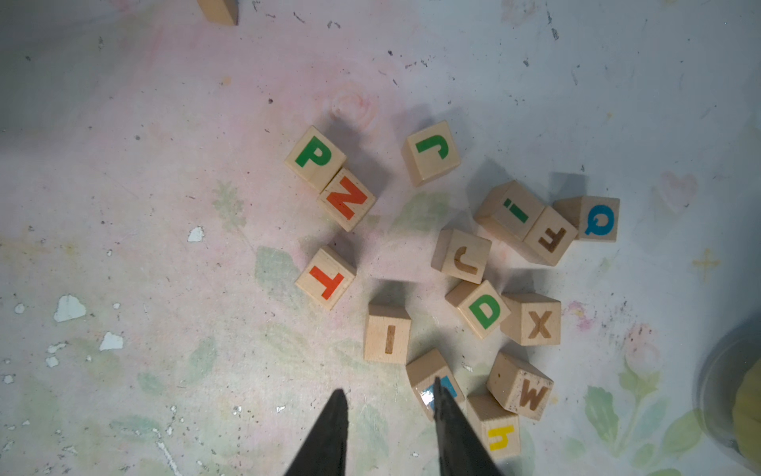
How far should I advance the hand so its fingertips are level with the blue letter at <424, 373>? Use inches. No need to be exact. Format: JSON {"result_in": 3}
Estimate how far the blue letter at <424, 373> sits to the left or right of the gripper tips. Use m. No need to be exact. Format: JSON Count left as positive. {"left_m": -0.03}
